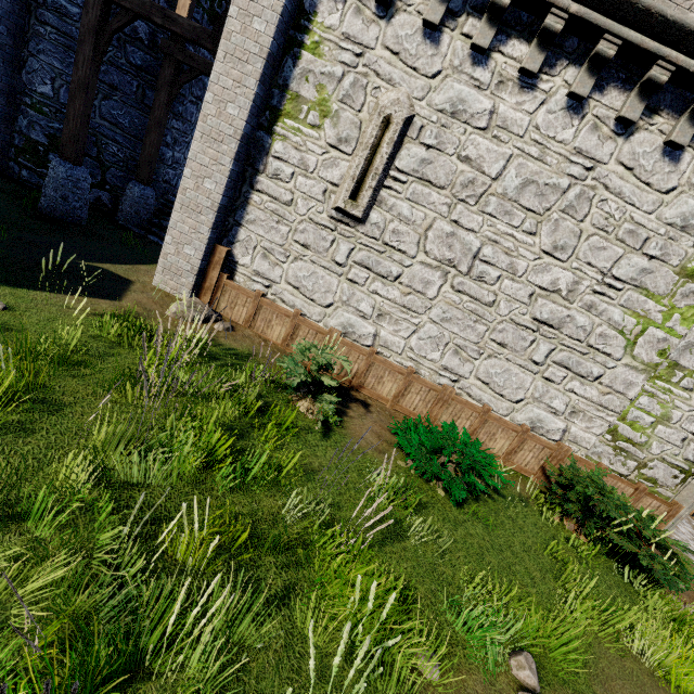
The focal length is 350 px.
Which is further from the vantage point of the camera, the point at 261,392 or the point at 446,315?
the point at 446,315

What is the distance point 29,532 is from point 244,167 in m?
7.33

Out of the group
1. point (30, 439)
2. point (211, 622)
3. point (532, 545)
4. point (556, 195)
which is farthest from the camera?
point (556, 195)

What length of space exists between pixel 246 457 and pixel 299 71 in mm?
7453

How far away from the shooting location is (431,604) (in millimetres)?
4090

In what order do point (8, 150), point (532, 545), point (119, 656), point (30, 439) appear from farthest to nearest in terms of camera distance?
point (8, 150)
point (532, 545)
point (30, 439)
point (119, 656)

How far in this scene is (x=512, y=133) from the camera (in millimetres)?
6766

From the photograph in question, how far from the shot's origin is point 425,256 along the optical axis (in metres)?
7.61

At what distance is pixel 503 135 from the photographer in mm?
6793

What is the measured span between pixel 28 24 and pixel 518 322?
1508cm

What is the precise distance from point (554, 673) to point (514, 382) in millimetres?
5231

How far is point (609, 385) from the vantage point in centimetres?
776

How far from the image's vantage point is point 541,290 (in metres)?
7.44

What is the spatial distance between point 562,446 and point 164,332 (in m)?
8.93

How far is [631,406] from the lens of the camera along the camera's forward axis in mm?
7777

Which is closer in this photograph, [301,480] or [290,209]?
[301,480]

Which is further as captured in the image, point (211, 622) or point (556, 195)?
point (556, 195)

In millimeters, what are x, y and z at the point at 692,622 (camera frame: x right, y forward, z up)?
(5571, 5598, -4452)

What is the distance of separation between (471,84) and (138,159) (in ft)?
35.3

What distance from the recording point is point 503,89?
6598mm

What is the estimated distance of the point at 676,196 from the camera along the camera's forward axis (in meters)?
6.64

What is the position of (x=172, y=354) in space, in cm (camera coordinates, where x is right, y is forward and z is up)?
(-282, 562, -11)

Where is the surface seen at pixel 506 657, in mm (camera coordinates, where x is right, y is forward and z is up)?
(1806, 3918, -3508)
